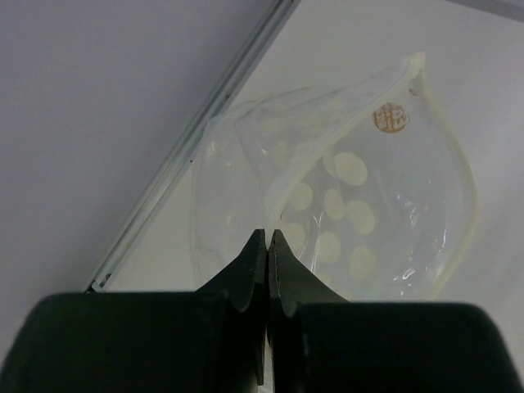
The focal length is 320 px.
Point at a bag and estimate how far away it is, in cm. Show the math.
Position in the image: (390, 213)
Opposite edges: (191, 242), (467, 163)
Apparent size = √((467 − 191)² + (242 − 163)²) = 287 px
True size ≈ 36.9 cm
Distance from the camera = focal length × true size / apparent size = 320 × 36.9 / 287 = 41.1 cm
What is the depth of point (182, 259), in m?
0.452
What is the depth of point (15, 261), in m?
0.416
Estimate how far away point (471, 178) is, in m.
0.371
